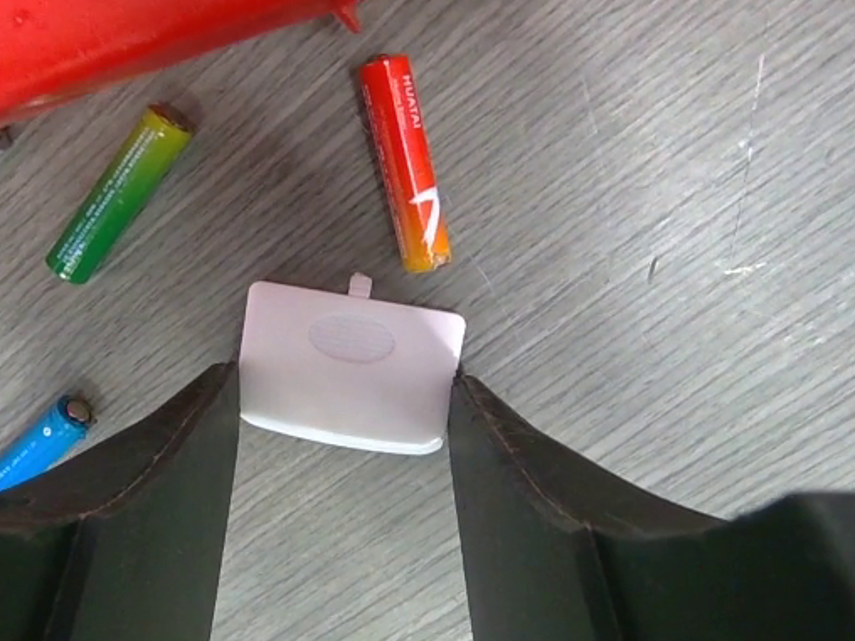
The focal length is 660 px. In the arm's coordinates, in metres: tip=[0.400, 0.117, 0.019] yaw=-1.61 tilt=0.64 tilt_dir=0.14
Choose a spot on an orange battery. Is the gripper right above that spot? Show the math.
Orange battery: pixel (389, 90)
Going straight down, the gripper lands at: (343, 388)
Error right in the picture ~ 0.009 m
Error up in the picture ~ 0.064 m
Picture right, in the arm's axes = (cos(yaw), sin(yaw)) = (cos(-1.61), sin(-1.61)) = (-0.039, -0.999)
Picture up, in the arm's axes = (-sin(yaw), cos(yaw)) = (0.999, -0.039)
Move = error right * picture right + error up * picture up = 0.009 * (-0.039, -0.999) + 0.064 * (0.999, -0.039) = (0.064, -0.011) m
Goal = tip + move = (0.400, 0.117) + (0.064, -0.011) = (0.464, 0.106) m
Distance to move = sqrt(0.064**2 + (-0.011)**2) = 0.065 m
Lined up (within 0.02 m)? 0.065 >= 0.02, so no
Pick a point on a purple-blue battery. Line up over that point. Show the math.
Purple-blue battery: pixel (63, 426)
Going straight down, the gripper lands at: (343, 388)
Error right in the picture ~ -0.065 m
Error up in the picture ~ -0.011 m
Picture right, in the arm's axes = (cos(yaw), sin(yaw)) = (cos(-1.61), sin(-1.61)) = (-0.039, -0.999)
Picture up, in the arm's axes = (-sin(yaw), cos(yaw)) = (0.999, -0.039)
Move = error right * picture right + error up * picture up = -0.065 * (-0.039, -0.999) + (-0.011) * (0.999, -0.039) = (-0.008, 0.065) m
Goal = tip + move = (0.400, 0.117) + (-0.008, 0.065) = (0.392, 0.182) m
Distance to move = sqrt((-0.008)**2 + 0.065**2) = 0.065 m
Already lined up (within 0.02 m)? 0.065 >= 0.02, so no
